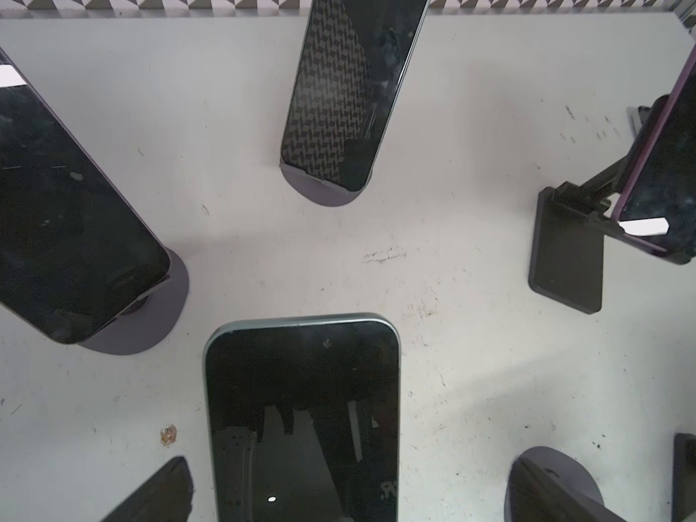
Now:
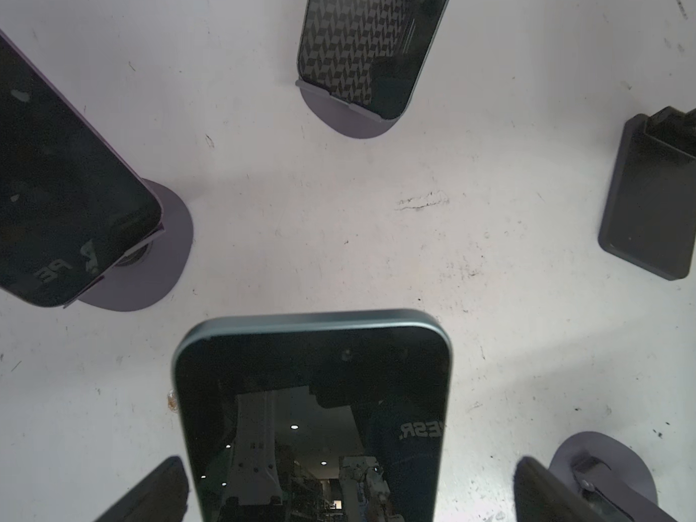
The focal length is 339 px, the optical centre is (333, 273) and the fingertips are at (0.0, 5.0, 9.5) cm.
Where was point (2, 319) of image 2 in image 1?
[6, 366]
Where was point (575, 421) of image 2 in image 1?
[526, 438]
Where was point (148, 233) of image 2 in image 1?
[156, 282]
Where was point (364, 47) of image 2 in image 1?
[331, 134]
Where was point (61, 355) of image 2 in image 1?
[60, 398]
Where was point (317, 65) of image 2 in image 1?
[290, 149]
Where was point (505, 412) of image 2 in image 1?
[466, 432]
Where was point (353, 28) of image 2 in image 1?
[321, 119]
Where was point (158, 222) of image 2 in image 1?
[166, 272]
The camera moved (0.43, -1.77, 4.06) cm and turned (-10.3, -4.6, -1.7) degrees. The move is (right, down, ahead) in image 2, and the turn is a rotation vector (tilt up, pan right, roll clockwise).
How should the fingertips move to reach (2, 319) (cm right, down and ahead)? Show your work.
Match in image 1: (6, 366)
Lens distortion: small
Corrected for the turn = (6, 366) rotated by (10.3, 4.6, 1.7) degrees = (61, 291)
Shift in x = 61 - 2 = 59 px
Pixels from centre = 61 - 333 = -272 px
Depth = (focal length × move right - pixels from centre × move ahead) / shift = (339 × 0.43 - (-272) × 4.06) / 59 = (145.77 - (-1104.32)) / 59 = 1250.09 / 59 = 21.2 cm
Right of the camera ≈ -20.9 cm
Down from the camera ≈ 2.7 cm
Offset = (right, down, depth) - fingertips = (-20.9, 2.7, 21.2) - (0.0, 5.0, 9.5) = (-20.9, -2.3, 11.7) cm
Between the fingers? no
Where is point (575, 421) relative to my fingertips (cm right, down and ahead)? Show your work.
Match in image 1: (526, 438)
Lens distortion: small, but non-square pixels can throw off triangulation
Estimated depth ≈ 23.9 cm
Right of the camera ≈ 17.0 cm
Down from the camera ≈ 9.7 cm
Offset = (right, down, depth) - fingertips = (17.0, 9.7, 23.9) - (0.0, 5.0, 9.5) = (17.0, 4.7, 14.4) cm
Between the fingers? no
